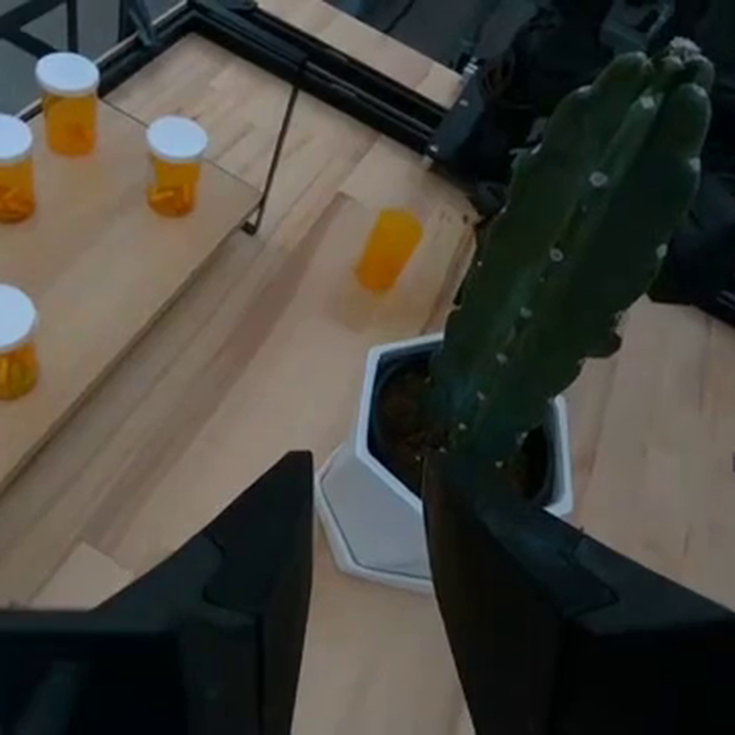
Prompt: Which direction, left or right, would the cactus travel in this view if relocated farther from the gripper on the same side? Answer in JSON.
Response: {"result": "right"}

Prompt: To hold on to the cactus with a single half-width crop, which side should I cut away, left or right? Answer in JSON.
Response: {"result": "left"}

